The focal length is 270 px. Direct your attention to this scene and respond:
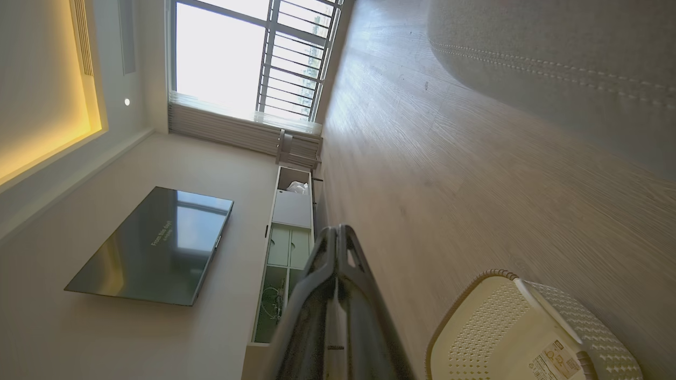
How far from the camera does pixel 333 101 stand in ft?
10.276

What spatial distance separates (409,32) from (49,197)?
297.8 cm

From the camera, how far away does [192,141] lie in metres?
3.453

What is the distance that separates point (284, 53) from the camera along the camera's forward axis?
11.084ft

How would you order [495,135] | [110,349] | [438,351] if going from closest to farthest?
[438,351]
[495,135]
[110,349]

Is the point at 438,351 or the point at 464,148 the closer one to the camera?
the point at 438,351

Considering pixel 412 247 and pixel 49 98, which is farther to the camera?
pixel 49 98

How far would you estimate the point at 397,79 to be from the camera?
133.2cm

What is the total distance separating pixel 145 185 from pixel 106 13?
1780 mm

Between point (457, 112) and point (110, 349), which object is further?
point (110, 349)

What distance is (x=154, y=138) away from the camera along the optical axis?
3313 millimetres

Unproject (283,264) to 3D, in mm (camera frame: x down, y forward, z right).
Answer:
(465, 1667, -339)

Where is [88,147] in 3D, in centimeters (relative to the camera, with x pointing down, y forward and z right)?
(-43.5, 261.1, -253.0)

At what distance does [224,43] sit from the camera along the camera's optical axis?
3.267 m

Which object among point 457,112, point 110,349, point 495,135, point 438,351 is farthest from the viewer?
point 110,349

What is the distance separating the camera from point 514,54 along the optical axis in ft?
0.841

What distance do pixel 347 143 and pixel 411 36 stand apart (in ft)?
3.131

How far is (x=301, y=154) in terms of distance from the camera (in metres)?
3.355

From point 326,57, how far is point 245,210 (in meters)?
2.142

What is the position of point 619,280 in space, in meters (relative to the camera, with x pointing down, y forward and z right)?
(0.130, 0.373, 0.407)

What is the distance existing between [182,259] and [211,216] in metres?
0.503

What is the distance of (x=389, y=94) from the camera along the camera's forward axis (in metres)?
1.404

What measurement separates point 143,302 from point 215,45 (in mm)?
3018
